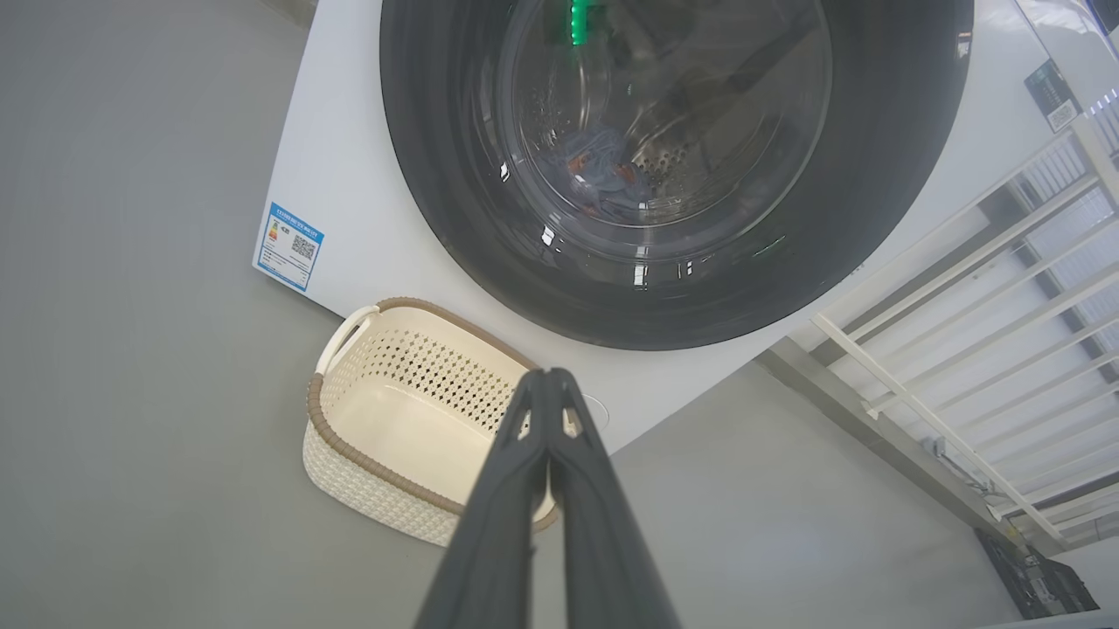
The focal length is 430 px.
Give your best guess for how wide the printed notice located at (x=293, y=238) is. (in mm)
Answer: Approx. 70 mm.
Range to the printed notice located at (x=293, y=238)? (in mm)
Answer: Approx. 516 mm.
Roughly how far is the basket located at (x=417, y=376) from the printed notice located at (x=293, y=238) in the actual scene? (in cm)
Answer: Approx. 23.2 cm.
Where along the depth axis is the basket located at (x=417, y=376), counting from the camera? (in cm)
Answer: Approx. 57.9 cm.
